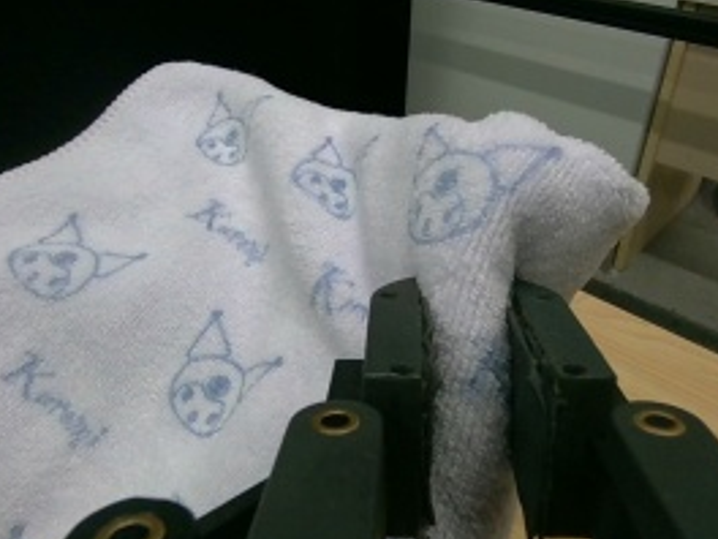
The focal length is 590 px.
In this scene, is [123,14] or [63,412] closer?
[63,412]

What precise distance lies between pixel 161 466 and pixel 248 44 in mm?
1249

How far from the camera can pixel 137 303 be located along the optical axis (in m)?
0.129

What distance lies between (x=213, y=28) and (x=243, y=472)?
47.26 inches

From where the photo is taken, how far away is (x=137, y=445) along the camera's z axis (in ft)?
0.366

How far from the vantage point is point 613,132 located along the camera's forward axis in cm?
135.8

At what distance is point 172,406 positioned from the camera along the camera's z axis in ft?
0.375

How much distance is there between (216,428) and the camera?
0.107 m

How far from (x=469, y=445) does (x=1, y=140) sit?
1.079 metres

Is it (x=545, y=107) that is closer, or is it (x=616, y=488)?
(x=616, y=488)

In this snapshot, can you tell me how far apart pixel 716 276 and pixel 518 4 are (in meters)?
0.907

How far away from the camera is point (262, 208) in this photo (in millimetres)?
153

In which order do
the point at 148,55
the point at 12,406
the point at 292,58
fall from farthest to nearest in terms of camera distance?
the point at 292,58 > the point at 148,55 > the point at 12,406

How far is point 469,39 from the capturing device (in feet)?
4.940

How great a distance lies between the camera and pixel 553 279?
105mm

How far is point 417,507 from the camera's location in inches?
3.02

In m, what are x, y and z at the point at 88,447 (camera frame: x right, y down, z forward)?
(-0.050, 0.033, 0.112)

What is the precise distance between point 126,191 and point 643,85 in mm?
1362

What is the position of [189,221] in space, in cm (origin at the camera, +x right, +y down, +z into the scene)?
(-4.1, -1.2, 15.1)

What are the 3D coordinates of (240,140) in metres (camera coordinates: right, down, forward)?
(-0.033, -0.037, 0.175)

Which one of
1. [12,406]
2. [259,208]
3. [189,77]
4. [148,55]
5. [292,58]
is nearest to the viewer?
[12,406]

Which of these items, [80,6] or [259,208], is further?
[80,6]

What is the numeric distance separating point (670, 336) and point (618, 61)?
101.7 centimetres
